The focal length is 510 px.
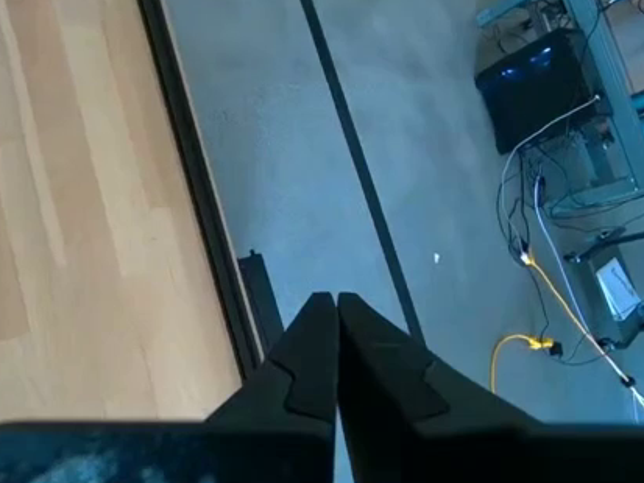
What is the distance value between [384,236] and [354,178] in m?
0.262

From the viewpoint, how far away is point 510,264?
103.11 inches

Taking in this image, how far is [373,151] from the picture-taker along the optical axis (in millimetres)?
2150

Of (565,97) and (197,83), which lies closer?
(197,83)

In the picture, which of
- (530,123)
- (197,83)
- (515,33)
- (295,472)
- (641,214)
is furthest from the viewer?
(641,214)

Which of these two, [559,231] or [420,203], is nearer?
[420,203]

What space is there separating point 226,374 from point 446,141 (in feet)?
7.200

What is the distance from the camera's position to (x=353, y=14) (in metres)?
2.282

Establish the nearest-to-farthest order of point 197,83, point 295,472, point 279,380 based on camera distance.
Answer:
point 295,472, point 279,380, point 197,83

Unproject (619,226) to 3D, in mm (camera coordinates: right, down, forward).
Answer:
(1863, -94, 3342)

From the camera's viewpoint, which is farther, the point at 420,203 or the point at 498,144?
the point at 498,144

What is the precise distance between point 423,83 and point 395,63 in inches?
7.77

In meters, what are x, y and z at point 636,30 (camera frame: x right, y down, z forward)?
(1.692, -1.141, 2.858)

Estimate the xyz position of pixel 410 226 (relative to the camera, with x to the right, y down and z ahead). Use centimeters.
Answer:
(37.1, -6.4, 219.0)

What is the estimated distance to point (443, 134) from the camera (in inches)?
99.15

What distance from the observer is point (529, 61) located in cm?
264.7

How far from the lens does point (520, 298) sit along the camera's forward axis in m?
2.600

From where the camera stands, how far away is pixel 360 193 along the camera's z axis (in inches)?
80.34

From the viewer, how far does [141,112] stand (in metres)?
0.552

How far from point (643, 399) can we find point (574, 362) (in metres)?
0.761

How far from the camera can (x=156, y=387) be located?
1.619 ft

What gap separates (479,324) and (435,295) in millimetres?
310

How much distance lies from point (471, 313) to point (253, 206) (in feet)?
3.916
